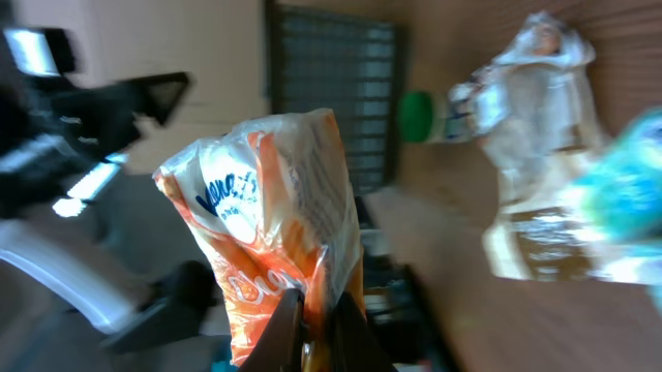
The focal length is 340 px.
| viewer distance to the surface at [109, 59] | 137.5 cm |
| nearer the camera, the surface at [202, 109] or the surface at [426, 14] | The surface at [426, 14] |
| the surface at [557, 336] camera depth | 30.1 cm |
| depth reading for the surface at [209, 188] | 9.4 cm |
